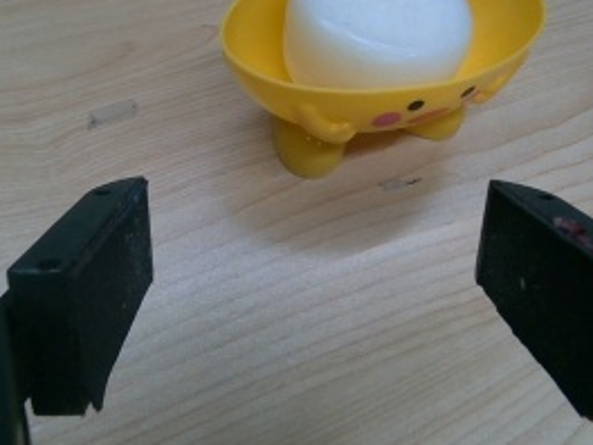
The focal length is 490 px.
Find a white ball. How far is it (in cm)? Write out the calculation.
Position in the image: (378, 28)
Opposite edges: (286, 17), (470, 17)
Size in pixels = 470 - 286 = 184 px
True size ≈ 6.4 cm
Depth = focal length * true size / size in pixels = 490 * 6.4 / 184 = 17.0 cm
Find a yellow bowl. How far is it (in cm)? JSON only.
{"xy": [322, 115], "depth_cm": 16.2}
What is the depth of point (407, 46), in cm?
15.7
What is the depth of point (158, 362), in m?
0.158
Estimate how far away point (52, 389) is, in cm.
7.0
